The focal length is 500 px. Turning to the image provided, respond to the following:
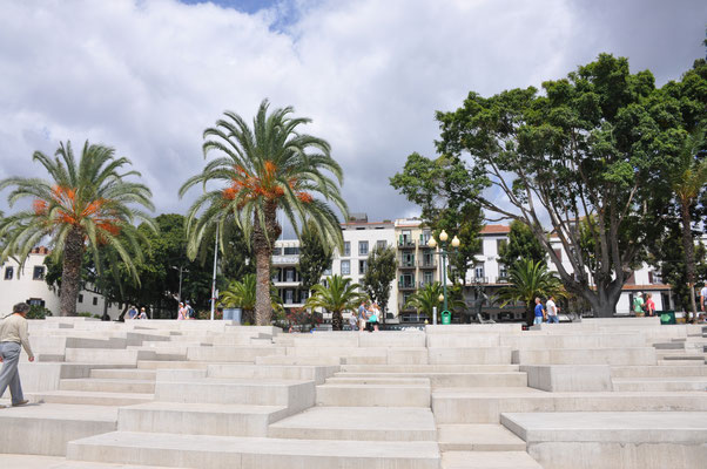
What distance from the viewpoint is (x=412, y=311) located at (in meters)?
55.9

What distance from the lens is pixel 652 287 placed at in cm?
4944

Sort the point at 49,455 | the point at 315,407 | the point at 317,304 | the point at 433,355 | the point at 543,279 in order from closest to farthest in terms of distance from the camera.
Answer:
1. the point at 49,455
2. the point at 315,407
3. the point at 433,355
4. the point at 317,304
5. the point at 543,279

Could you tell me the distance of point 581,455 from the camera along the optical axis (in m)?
4.87

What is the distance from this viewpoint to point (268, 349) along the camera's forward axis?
10617 millimetres

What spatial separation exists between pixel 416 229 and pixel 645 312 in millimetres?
36998

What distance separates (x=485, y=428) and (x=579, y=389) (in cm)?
192

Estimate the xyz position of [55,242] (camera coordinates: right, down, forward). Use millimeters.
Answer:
(-12776, 328, 21375)

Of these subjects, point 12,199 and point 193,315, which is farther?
point 193,315

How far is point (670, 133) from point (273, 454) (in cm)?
2160

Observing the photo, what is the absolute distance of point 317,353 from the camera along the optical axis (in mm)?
10758

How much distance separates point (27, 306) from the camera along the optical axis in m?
7.49

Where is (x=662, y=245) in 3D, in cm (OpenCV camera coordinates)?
(1953, 70, 3144)

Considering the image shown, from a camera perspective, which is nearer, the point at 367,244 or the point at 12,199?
the point at 12,199

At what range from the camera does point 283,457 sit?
442 centimetres

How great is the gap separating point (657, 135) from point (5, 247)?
90.2 feet

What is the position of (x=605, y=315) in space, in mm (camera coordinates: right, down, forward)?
(11633, 3769, 23000)

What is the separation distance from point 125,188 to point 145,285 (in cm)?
2530

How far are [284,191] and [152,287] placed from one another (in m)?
33.0

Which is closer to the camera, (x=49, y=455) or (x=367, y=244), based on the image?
(x=49, y=455)

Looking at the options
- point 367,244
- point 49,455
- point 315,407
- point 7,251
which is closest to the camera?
point 49,455

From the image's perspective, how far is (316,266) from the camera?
45.8 meters

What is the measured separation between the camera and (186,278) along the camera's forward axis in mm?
46656
